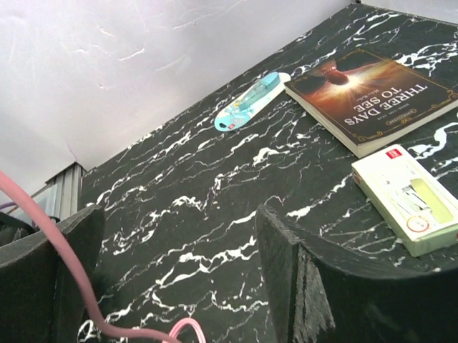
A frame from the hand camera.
Lateral offset, tool tip to the book near [367, 96] (metres)?
Answer: right 0.259 meters
Lateral shift needed to align the end effector with the small white box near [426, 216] (metres)?
Answer: right 0.221 meters
How much reach is still needed along the approach axis to get level with the small white box (metres)?
Answer: 0.065 meters
What's the remaining forward stroke to the book near [367, 96] (metres)?
Answer: 0.282 meters
